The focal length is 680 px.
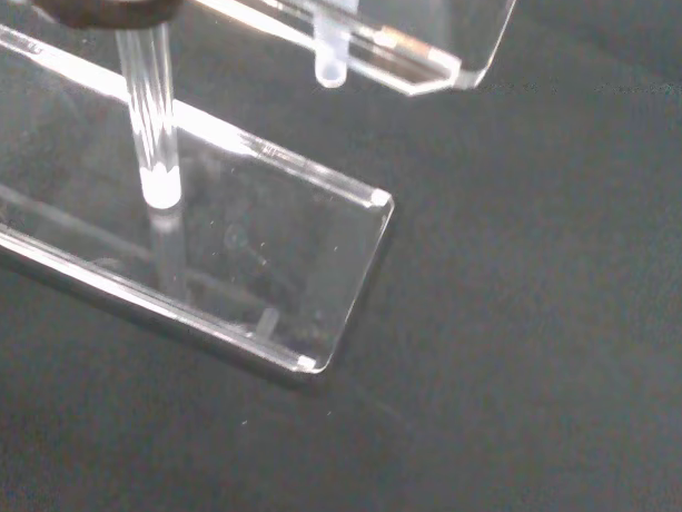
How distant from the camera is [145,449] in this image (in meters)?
0.272

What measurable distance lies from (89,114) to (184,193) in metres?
0.061

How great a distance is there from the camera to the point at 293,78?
0.361 meters

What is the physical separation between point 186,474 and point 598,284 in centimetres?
21.6

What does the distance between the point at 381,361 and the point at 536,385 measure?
0.243 ft

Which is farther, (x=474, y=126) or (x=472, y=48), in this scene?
(x=474, y=126)

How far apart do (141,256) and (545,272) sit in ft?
0.638

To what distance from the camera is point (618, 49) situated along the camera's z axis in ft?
1.355

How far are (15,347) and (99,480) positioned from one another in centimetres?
6.4

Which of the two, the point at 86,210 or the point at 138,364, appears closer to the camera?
the point at 138,364

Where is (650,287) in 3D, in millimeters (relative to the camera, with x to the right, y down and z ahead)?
(158, 16, 348)

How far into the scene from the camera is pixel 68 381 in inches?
10.92

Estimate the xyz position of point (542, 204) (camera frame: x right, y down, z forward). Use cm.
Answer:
(10.6, -2.7, 35.6)

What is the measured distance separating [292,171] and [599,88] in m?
0.193

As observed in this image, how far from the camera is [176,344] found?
291mm

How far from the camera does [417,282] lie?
0.325m

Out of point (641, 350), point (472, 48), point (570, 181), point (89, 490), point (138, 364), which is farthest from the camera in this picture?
point (570, 181)

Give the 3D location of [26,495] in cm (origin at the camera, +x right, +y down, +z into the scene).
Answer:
(-11.8, 9.0, 25.8)

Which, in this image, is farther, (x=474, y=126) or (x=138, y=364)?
(x=474, y=126)

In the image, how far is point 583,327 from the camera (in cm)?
33.1

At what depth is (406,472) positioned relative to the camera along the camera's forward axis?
28.7cm

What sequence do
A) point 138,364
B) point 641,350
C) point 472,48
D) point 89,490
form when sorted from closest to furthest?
point 472,48
point 89,490
point 138,364
point 641,350

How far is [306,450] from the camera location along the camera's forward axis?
0.283 metres
